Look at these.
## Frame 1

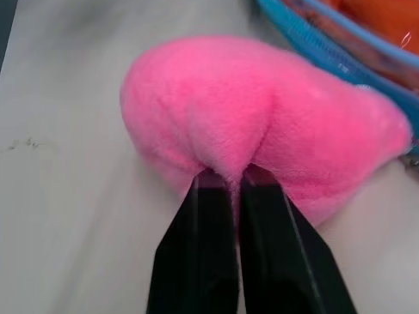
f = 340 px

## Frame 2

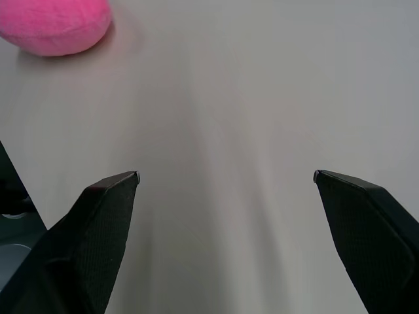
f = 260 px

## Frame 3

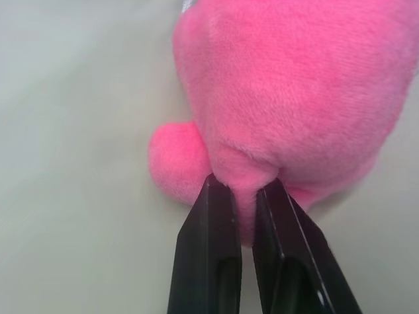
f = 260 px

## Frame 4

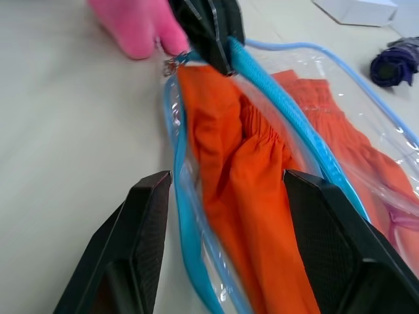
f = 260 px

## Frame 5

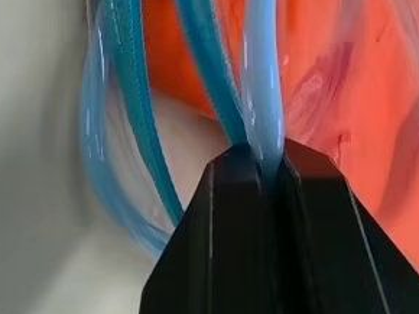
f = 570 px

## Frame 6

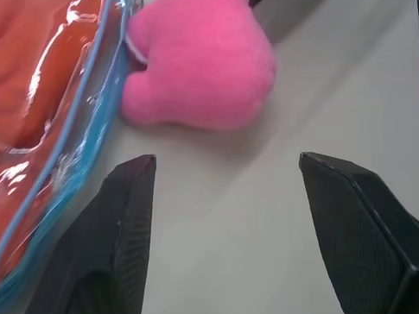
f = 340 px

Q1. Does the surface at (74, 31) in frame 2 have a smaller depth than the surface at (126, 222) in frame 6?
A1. No

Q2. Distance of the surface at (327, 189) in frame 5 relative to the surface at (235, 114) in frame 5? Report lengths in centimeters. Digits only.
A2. 2.1

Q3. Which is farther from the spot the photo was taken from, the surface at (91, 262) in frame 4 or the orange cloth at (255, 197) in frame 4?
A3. orange cloth at (255, 197) in frame 4

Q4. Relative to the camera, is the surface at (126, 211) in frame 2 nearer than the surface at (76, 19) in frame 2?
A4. Yes

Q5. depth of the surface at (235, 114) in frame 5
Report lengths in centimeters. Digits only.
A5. 8.8

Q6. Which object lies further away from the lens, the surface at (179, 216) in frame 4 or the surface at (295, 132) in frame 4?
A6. surface at (179, 216) in frame 4

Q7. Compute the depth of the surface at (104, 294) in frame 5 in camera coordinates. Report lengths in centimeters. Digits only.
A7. 11.7

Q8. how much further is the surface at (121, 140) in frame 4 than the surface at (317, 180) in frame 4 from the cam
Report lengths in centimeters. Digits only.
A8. 8.9

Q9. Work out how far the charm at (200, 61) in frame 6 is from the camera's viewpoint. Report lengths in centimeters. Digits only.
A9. 17.0

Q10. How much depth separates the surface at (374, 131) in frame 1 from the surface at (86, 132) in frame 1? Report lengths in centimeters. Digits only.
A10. 7.4

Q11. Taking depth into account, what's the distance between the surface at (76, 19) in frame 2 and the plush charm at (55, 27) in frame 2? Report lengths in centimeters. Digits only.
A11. 1.6

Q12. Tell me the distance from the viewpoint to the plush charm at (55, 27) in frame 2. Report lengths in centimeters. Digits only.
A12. 19.6

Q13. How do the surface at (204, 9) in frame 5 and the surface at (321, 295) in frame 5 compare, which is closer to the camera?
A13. surface at (321, 295) in frame 5

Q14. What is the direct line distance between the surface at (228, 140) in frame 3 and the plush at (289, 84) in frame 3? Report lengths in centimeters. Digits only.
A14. 2.1

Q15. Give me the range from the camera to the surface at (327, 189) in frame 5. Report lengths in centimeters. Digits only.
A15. 7.4

